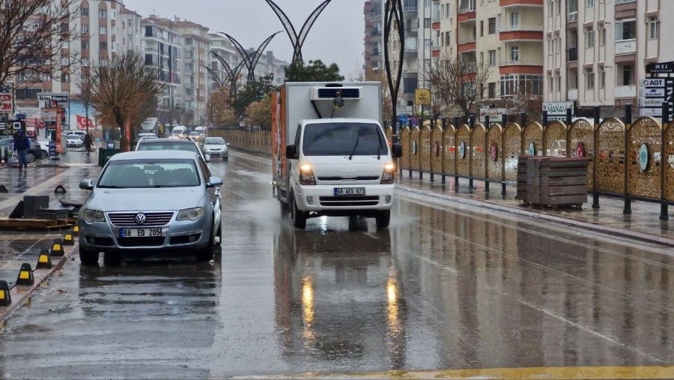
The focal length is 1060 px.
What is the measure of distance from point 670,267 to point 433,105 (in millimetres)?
65709

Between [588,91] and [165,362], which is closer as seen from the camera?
[165,362]

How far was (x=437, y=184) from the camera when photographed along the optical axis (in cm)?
3462

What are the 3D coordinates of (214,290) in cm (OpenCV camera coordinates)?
(-134, 110, 1155)

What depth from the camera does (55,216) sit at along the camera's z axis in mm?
19125

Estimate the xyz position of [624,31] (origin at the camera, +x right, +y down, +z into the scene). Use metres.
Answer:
(16.75, -9.22, 61.59)

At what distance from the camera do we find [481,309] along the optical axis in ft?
33.0

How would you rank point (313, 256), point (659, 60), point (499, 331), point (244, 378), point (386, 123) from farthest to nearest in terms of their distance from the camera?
point (659, 60) → point (386, 123) → point (313, 256) → point (499, 331) → point (244, 378)

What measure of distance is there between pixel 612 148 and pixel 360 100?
5.44m

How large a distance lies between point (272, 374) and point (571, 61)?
6464 centimetres

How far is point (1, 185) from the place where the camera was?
1212 inches

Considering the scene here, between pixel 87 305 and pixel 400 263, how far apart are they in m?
4.61

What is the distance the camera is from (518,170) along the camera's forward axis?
2430 centimetres

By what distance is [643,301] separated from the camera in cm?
1058

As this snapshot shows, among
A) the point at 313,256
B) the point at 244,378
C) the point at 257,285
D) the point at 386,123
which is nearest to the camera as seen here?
the point at 244,378

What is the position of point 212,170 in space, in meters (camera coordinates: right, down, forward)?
(-5.63, -0.88, 47.72)

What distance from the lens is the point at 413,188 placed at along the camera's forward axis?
31953mm

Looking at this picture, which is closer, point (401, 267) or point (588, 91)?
point (401, 267)

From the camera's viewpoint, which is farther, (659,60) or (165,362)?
(659,60)

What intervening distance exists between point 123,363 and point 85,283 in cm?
462

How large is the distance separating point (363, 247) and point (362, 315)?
6.02 m

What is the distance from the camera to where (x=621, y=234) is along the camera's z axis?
17.7m

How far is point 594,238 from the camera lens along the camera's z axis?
1733 cm
